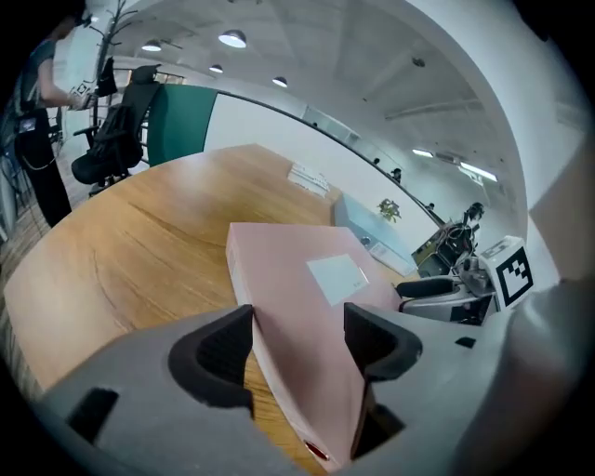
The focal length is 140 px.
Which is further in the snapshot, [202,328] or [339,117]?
[339,117]

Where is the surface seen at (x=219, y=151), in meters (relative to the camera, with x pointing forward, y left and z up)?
(0.423, 0.276, 0.309)

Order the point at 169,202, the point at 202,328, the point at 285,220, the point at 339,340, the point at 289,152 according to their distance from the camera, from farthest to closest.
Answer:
1. the point at 289,152
2. the point at 285,220
3. the point at 169,202
4. the point at 339,340
5. the point at 202,328

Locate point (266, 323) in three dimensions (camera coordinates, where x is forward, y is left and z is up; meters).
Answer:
(0.098, 0.024, -0.068)

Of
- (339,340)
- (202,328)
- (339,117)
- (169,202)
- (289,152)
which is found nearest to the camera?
(202,328)

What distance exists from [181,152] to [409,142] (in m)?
7.209

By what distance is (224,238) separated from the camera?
0.201m

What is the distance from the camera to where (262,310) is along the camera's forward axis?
9.9 cm

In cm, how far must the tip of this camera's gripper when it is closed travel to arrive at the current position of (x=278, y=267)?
4.3

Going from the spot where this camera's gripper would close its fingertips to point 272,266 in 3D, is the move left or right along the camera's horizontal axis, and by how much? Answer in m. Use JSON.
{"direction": "left", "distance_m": 0.031}

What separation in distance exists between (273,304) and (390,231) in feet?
1.819

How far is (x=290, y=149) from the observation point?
28.01 inches

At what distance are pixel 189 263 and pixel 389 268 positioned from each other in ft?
1.651

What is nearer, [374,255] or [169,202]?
[169,202]

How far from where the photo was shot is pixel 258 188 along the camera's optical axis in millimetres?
355

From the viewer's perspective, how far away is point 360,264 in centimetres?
20.6

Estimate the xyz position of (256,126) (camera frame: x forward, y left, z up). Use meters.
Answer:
(0.653, 0.226, 0.616)

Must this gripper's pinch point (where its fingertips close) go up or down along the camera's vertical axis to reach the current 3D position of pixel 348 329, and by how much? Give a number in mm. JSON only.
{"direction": "down", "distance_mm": 23}

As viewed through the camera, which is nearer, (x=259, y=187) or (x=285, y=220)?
(x=285, y=220)

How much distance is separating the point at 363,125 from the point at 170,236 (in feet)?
21.763

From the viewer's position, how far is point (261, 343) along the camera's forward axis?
86 mm

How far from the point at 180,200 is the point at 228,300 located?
0.197 meters

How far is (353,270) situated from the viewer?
0.189 metres

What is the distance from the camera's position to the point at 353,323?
0.309ft

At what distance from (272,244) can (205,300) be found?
100mm

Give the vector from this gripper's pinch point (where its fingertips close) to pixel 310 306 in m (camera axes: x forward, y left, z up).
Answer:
(0.011, -0.004, -0.011)

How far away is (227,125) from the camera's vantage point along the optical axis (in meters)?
0.652
